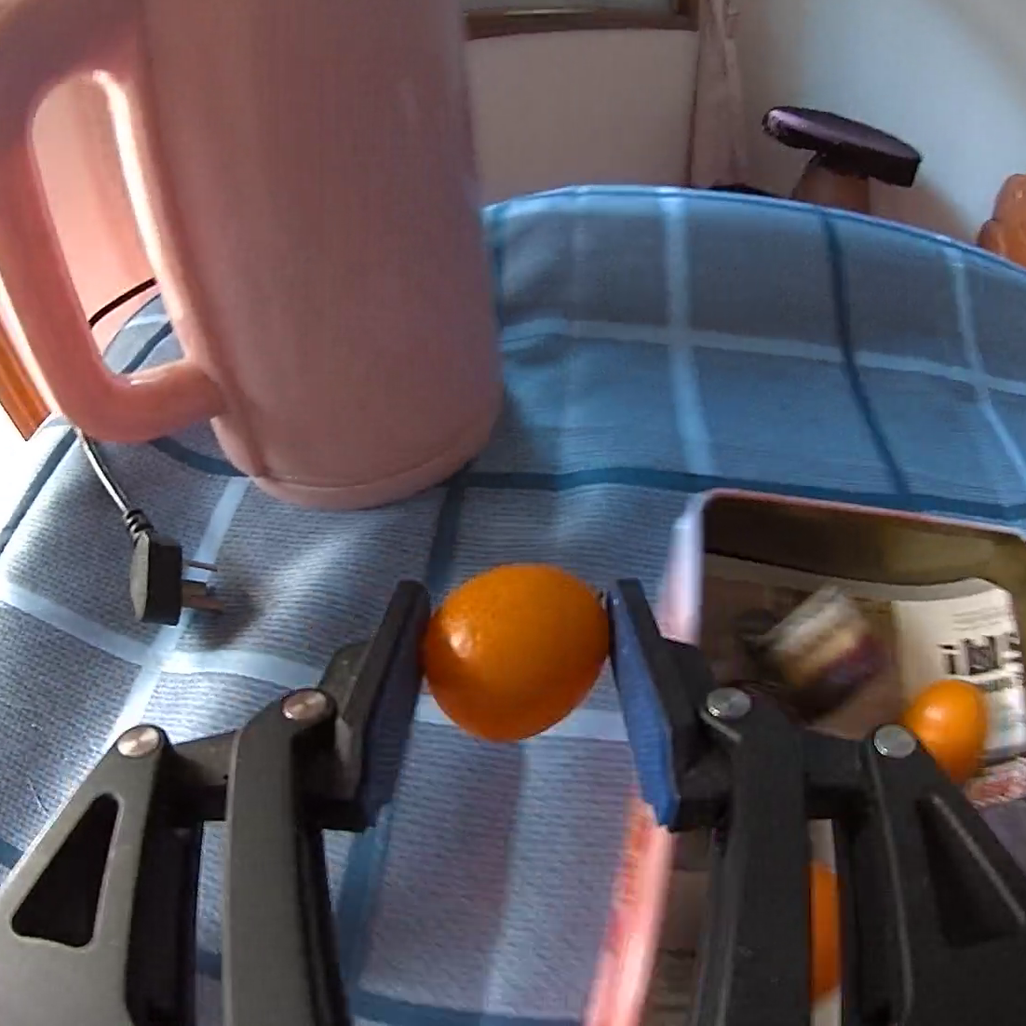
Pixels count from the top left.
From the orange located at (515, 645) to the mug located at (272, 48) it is 16 centimetres.
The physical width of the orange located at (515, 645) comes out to 4 centimetres.
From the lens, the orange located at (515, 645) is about 11 centimetres away.
